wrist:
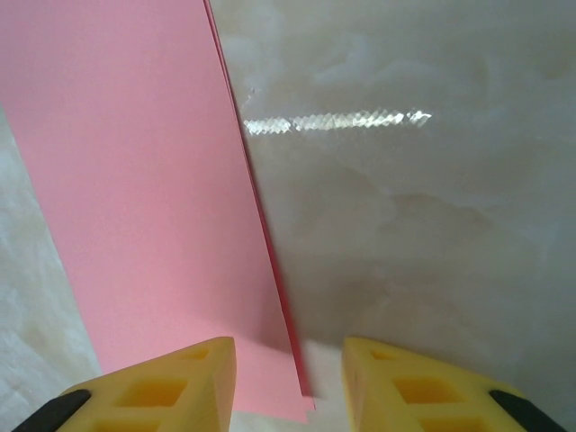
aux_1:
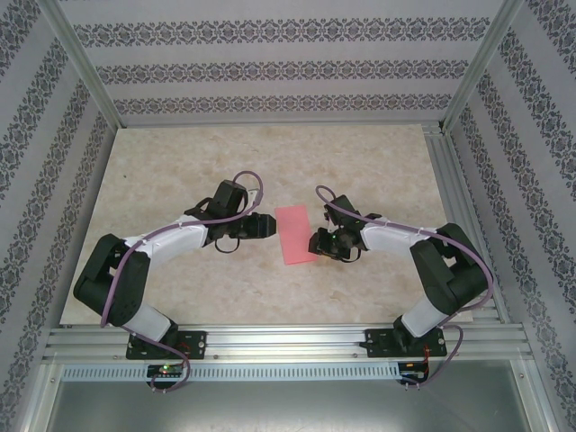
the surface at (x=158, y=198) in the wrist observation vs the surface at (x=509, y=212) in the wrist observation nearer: The surface at (x=509, y=212) in the wrist observation
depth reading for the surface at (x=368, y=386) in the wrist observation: 6.7 centimeters
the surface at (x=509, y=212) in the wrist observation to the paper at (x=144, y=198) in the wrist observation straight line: 9.5 centimeters
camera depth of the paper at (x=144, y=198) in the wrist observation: 10.8 centimeters
